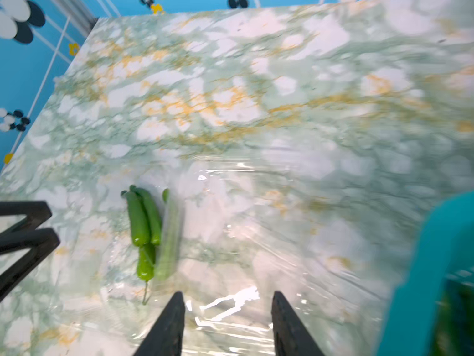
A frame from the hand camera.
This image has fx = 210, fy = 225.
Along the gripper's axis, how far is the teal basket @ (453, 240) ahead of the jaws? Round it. 2 centimeters
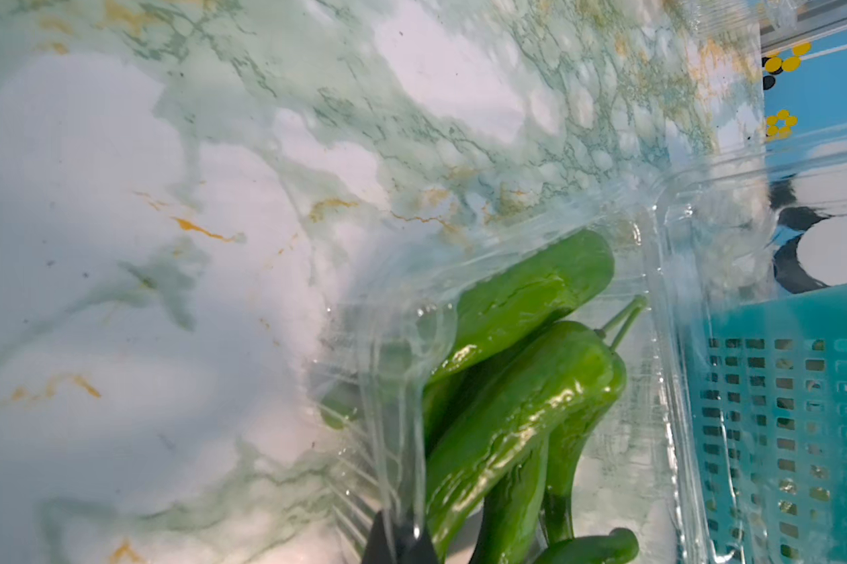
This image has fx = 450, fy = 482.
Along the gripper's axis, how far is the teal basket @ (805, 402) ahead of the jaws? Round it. 13 centimeters
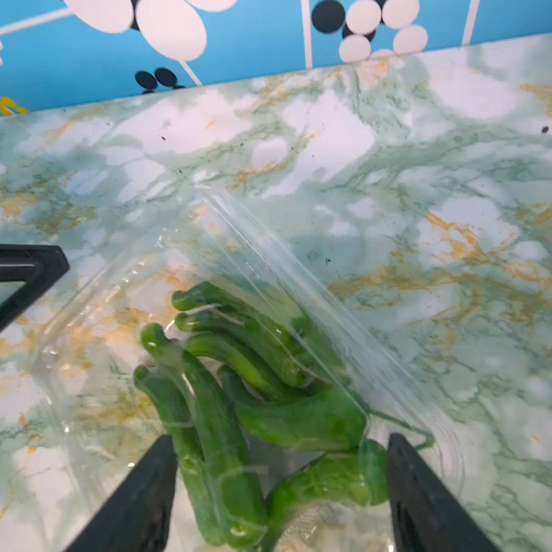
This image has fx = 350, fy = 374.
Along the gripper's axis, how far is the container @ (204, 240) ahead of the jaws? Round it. 16 centimeters
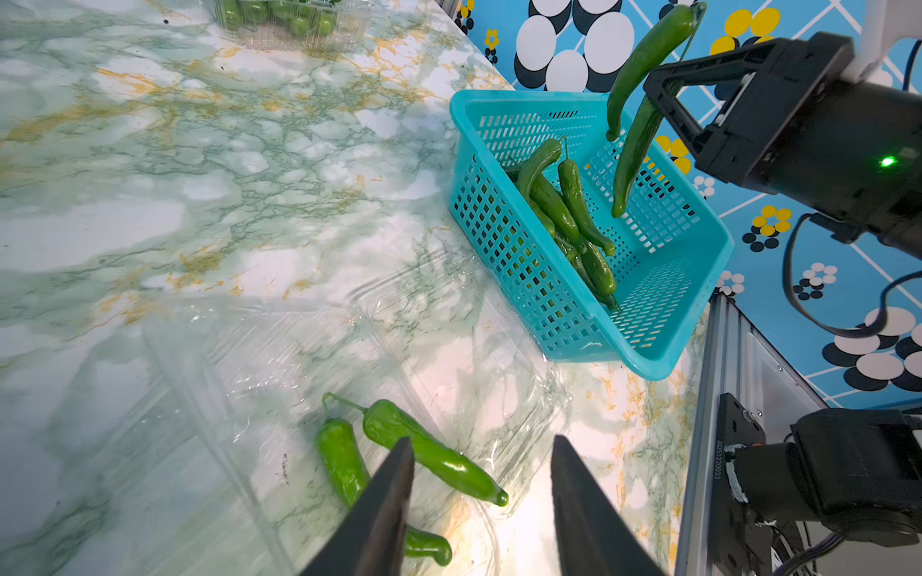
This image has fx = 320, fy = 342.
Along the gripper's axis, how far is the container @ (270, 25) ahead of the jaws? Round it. 34 centimeters
